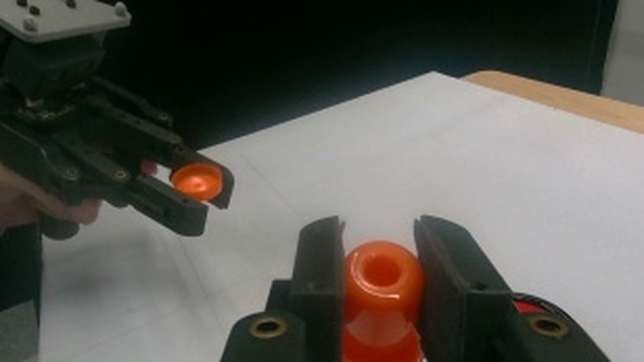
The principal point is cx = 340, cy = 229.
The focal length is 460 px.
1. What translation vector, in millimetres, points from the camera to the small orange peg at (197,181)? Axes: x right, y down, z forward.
(-78, -26, 247)
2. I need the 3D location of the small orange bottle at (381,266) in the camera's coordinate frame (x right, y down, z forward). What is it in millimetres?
(8, 7, 87)
